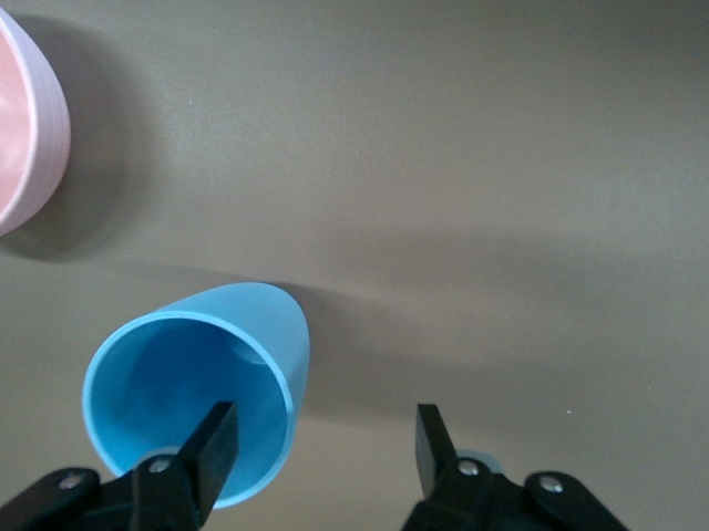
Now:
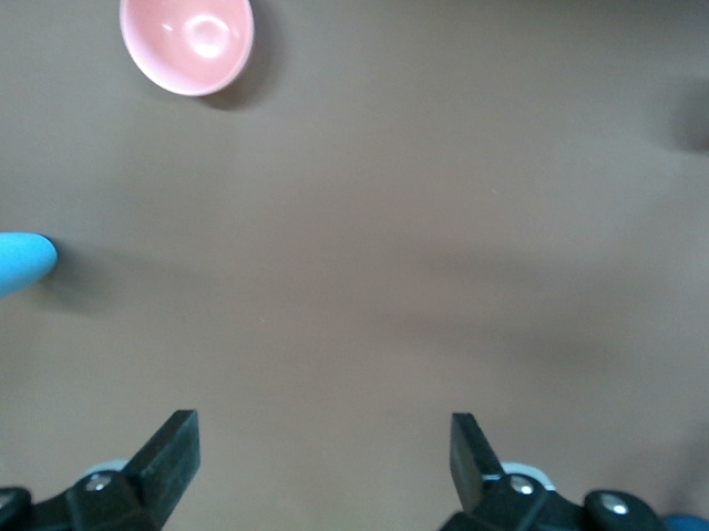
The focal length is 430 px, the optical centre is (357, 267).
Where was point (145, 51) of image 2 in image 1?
out of view
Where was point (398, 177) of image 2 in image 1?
[382, 389]
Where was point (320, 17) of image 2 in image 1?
[223, 91]
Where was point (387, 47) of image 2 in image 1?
[357, 148]
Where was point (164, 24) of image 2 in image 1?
out of view
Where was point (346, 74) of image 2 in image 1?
[276, 200]
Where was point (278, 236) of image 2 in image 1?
hidden
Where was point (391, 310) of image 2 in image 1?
out of view
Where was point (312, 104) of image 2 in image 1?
[213, 255]
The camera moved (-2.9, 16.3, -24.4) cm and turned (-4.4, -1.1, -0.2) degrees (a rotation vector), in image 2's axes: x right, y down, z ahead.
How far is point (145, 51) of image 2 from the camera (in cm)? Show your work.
In image 1: out of view, so can't triangulate
Depth ≈ 45.2 cm
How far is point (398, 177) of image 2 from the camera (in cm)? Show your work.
In image 1: (382, 389)
Lens distortion: small
With the camera's turn undone = (382, 389) rotated by (4.4, 1.1, 0.2) degrees = (389, 354)
Parallax in y = 354 - 177 = 177 px
Pixels from centre = 354 - 267 = 87 px
Depth = (focal length × move down - pixels from centre × move ahead) / parallax = (430 × 16.3 - 87 × (-24.4)) / 177 = (7009 - (-2122.8)) / 177 = 9131.8 / 177 = 51.6 cm
